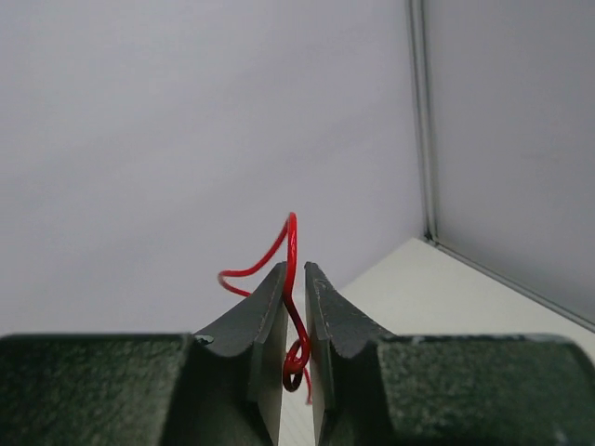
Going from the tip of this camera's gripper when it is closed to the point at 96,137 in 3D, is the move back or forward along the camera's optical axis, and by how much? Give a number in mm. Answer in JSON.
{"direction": "forward", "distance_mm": 349}

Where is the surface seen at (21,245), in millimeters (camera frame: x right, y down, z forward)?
(-386, 23, 501)

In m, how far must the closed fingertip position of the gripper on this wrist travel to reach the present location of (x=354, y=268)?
0.783

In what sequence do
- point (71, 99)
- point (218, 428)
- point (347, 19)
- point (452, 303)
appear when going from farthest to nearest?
point (452, 303), point (347, 19), point (71, 99), point (218, 428)

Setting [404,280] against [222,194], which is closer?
[222,194]

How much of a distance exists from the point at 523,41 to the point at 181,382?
2.402 feet

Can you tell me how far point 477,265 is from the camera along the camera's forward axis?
89.6cm

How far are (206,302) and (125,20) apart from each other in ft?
1.582

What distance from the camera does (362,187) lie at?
0.817 m

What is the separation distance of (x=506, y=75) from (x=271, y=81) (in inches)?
16.09

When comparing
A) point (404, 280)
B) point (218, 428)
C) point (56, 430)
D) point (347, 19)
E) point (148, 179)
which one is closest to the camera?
point (56, 430)

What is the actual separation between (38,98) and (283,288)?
0.490m

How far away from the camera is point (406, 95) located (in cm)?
78.0

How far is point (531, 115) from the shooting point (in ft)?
2.065

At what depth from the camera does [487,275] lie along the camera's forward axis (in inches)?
33.18

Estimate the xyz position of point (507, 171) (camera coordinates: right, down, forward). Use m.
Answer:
(0.416, -0.115, 0.726)

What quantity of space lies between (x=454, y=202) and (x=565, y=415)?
94.2 centimetres

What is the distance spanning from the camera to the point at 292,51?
603mm

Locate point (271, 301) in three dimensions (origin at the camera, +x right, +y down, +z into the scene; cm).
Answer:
(-0.8, 2.0, 10.0)

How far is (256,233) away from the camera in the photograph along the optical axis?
70.9 cm

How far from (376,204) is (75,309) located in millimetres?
642

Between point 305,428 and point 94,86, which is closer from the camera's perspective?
point 94,86

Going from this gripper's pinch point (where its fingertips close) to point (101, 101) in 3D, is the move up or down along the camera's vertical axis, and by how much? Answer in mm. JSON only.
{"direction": "up", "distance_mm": 188}

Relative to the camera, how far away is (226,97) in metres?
0.573

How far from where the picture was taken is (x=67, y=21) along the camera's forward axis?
0.435 metres

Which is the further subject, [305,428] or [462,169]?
[462,169]

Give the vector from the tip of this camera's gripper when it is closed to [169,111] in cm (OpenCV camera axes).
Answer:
(-19.1, -19.0, 38.8)
